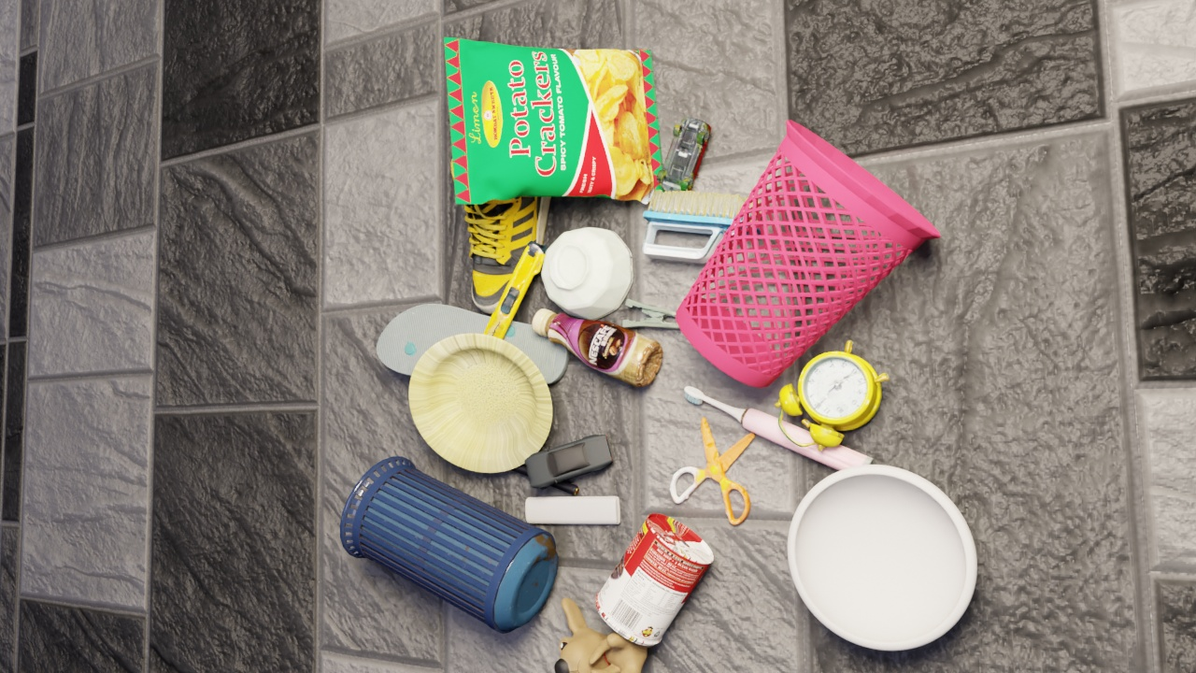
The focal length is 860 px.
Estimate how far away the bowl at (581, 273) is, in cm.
104.4
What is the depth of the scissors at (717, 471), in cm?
97.3
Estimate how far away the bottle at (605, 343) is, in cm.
102.8
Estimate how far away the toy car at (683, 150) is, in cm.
100.1
